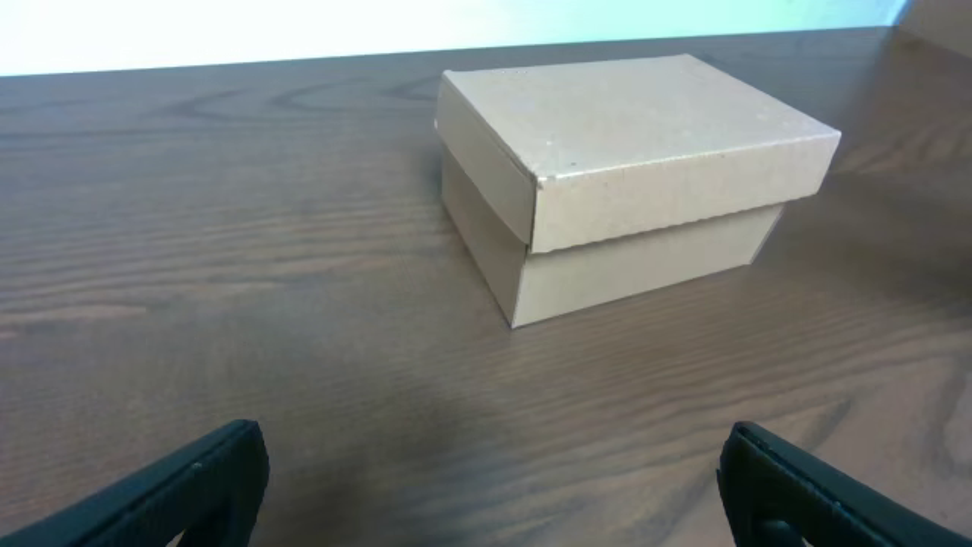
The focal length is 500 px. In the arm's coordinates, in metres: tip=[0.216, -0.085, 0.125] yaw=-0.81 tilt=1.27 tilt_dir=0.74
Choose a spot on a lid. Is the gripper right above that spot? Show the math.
Lid: pixel (612, 149)
Spot straight below the gripper: below the image
Error right in the image ≈ 0.062 m
Error up in the image ≈ 0.172 m
Image right, in the arm's axes = (cos(yaw), sin(yaw)) = (cos(-0.81), sin(-0.81)) = (0.689, -0.724)
Image up, in the arm's axes = (-sin(yaw), cos(yaw)) = (0.724, 0.689)
Move = error right × image right + error up × image up = 0.062 × (0.689, -0.724) + 0.172 × (0.724, 0.689) = (0.167, 0.074) m
Target = tip + move = (0.216, -0.085) + (0.167, 0.074) = (0.383, -0.011) m
Length of the move = √(0.167² + 0.074²) = 0.183 m
Lined up (within 0.02 m)? 0.183 ≥ 0.02, so no
